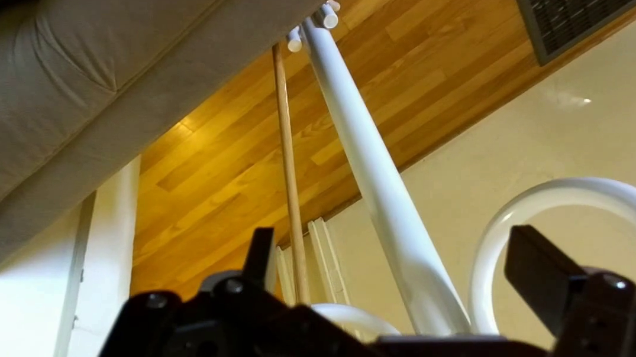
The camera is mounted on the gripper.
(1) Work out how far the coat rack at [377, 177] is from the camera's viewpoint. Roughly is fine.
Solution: 0.4m
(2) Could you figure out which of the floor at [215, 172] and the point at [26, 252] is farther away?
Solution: the floor at [215, 172]
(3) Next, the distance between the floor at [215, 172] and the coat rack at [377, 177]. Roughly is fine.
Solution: 1.1m
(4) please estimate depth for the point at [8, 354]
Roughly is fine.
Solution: 0.5m
